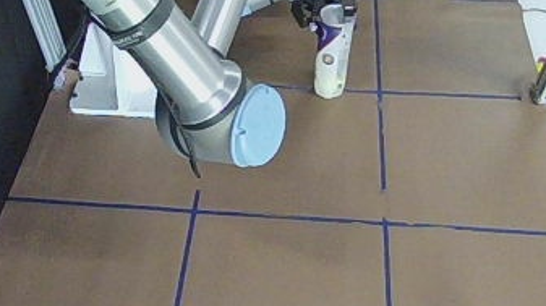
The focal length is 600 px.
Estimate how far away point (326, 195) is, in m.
1.279
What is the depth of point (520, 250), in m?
1.197
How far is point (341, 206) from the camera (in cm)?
126.2
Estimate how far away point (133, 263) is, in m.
1.179
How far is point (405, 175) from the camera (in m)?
1.311
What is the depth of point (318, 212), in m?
1.253
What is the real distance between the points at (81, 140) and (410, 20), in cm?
93.1
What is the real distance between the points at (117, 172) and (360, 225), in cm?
54.1
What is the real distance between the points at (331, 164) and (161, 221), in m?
0.394
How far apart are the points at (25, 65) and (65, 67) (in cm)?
12.4
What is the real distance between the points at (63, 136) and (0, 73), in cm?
20.6
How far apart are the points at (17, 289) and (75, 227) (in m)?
0.168
